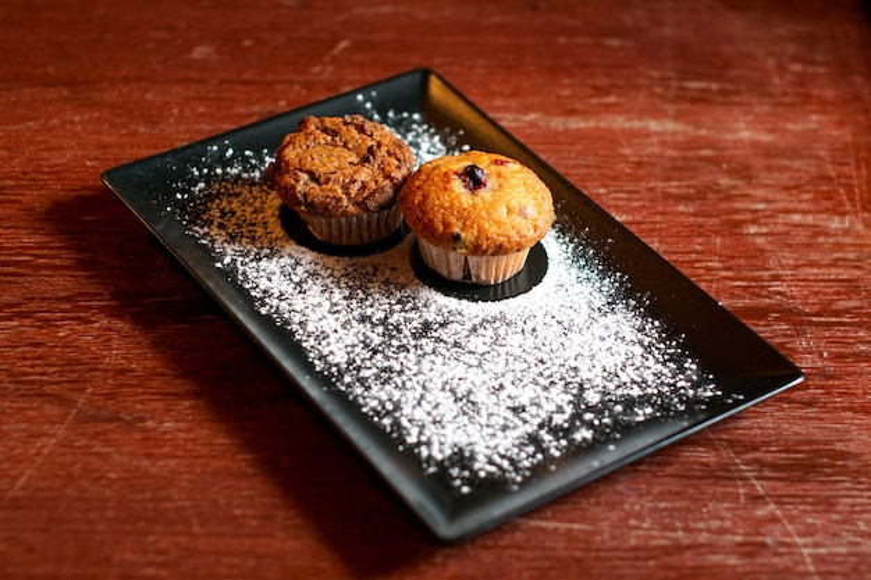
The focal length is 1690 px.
I'm checking: the surface at x=206, y=408 further than 30 cm from the camera? yes
I want to know how far the golden muffin @ x=476, y=214 is from the camera. 75.8 cm
I'd like the distance from the camera to the surface at x=676, y=458. 71.3 cm
For this image, determine the depth of the paper muffin liner @ x=472, y=264. 77.1 cm
